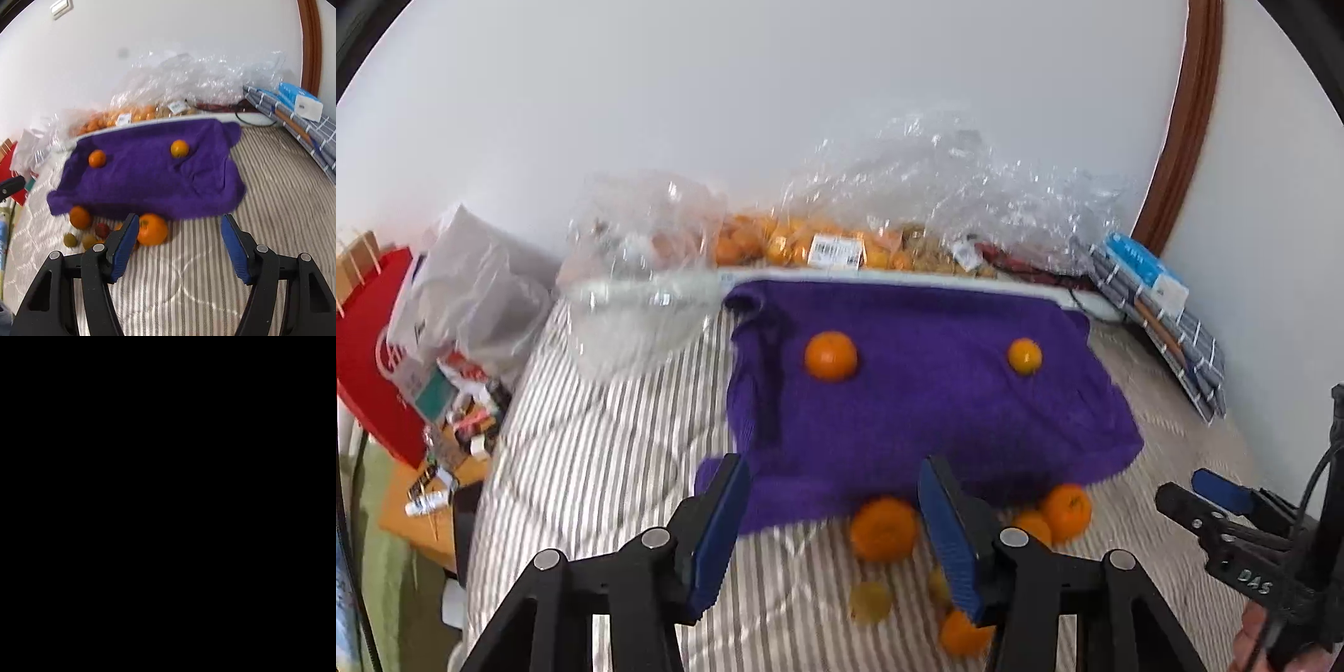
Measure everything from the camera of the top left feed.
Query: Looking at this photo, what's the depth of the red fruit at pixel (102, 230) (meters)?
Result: 0.210 meters
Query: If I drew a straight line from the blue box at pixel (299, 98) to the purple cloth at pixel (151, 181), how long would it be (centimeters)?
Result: 38.1 centimeters
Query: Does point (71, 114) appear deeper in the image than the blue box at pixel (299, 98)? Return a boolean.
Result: True
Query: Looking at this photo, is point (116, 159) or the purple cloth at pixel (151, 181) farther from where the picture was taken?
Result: Point (116, 159)
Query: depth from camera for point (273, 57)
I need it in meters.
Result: 0.333 meters
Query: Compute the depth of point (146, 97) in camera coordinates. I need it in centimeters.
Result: 44.0 centimeters
